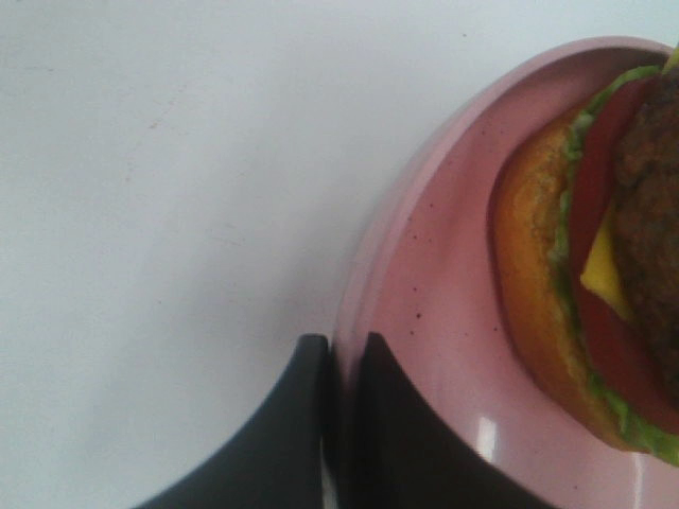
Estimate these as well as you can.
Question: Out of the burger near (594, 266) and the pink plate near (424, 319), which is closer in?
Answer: The burger is nearer the lens.

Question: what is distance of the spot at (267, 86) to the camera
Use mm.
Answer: It's about 223 mm away.

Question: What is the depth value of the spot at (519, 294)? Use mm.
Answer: Somewhere near 131 mm.

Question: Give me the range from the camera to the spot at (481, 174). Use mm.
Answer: Approximately 147 mm.

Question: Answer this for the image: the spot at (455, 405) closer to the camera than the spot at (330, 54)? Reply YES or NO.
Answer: YES

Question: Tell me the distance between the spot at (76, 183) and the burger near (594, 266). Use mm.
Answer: That's roughly 170 mm.

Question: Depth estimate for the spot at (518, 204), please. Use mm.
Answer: Estimated at 135 mm.

